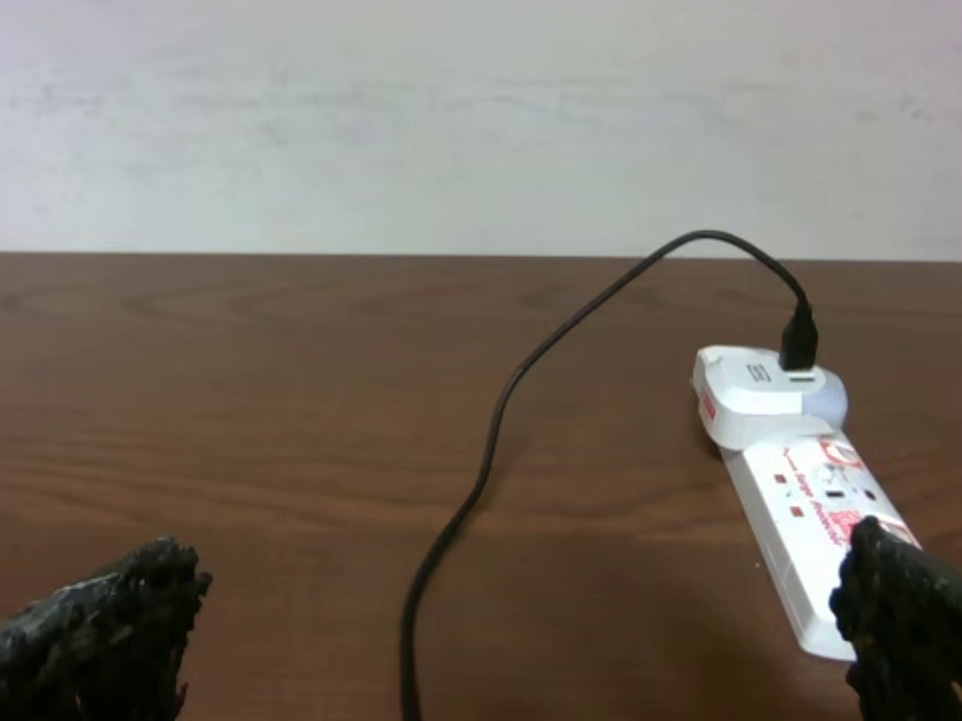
my fingertips and the white adapter @ (772, 411), less than 100 millimetres apart? (yes/no)
=> No
